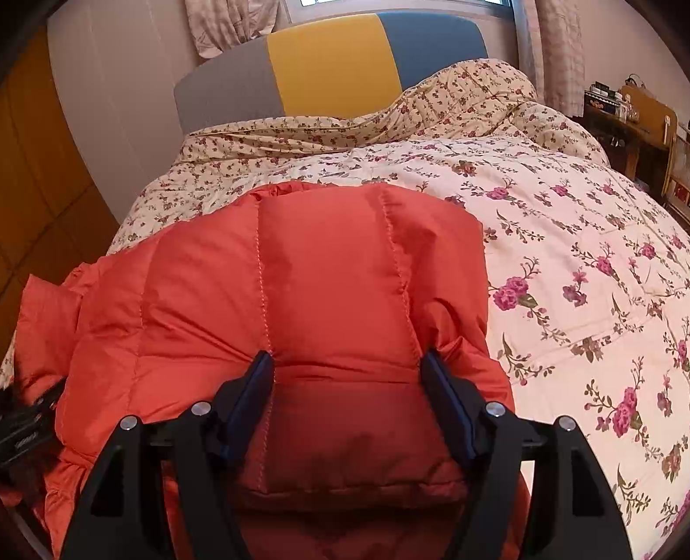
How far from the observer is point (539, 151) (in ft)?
1.320

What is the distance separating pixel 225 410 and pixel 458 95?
0.984 meters

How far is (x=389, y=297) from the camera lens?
124 millimetres

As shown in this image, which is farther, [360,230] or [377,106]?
[377,106]

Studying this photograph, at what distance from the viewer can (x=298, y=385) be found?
10.8cm

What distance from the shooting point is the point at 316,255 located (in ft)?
0.445

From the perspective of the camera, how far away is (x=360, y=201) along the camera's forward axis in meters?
0.153

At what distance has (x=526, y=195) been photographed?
0.689 feet

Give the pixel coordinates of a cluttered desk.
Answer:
(631, 116)

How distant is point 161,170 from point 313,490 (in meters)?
1.581

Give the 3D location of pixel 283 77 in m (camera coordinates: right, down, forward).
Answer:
(-0.196, -0.652, 0.668)

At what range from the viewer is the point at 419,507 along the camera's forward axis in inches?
2.56

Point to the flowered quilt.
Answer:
(587, 269)

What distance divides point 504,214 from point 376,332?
167 millimetres

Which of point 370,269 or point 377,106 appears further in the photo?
point 377,106

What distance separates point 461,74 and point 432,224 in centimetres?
91.1

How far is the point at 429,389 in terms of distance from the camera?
9.6cm

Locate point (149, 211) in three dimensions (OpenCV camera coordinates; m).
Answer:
(-0.476, -0.172, 0.517)

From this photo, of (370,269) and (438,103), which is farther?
(438,103)
